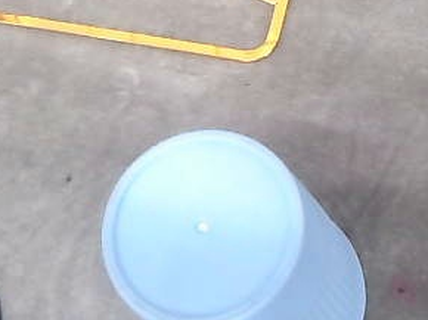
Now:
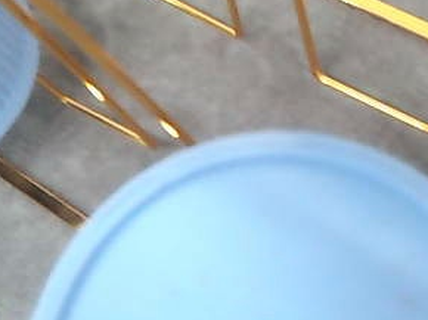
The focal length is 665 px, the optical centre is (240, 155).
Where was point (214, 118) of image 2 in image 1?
out of view
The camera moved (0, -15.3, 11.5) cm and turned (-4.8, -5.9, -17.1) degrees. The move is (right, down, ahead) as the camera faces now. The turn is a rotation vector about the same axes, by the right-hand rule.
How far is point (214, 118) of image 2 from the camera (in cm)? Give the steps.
Match in image 1: out of view, so can't triangulate
Estimated depth ≈ 24.3 cm
